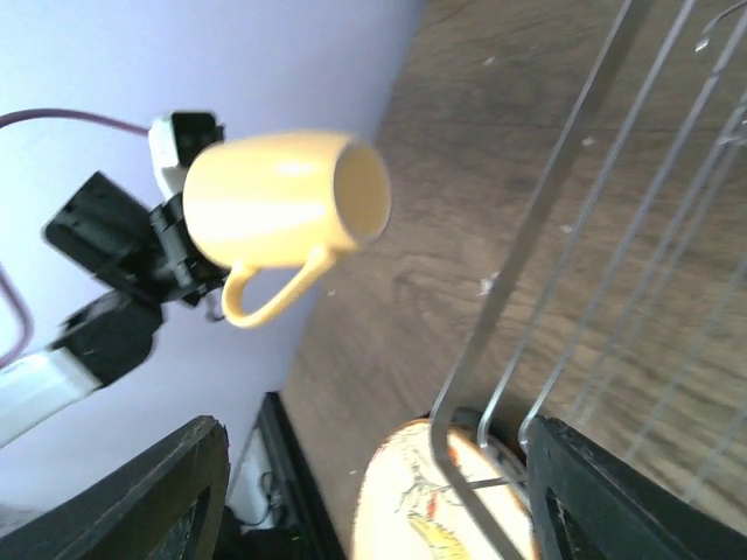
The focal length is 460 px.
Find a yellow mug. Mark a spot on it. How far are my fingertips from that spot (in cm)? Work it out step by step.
Where the fingertips would meet: at (378, 444), depth ≈ 9.5 cm
Yellow mug: at (288, 198), depth ≈ 22.5 cm
Ahead = object depth - fingertip depth = 22.5 - 9.5 = 13.0 cm
Right of the fingertips ≈ -4.2 cm
Down from the fingertips ≈ -7.4 cm
Straight-line distance = sqrt(ahead^2 + right^2 + down^2) = sqrt(13.0^2 + (-4.2)^2 + (-7.4)^2) = 15.5 cm
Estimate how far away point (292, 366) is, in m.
0.75
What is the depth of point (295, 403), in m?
0.70
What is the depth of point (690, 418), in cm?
24.0
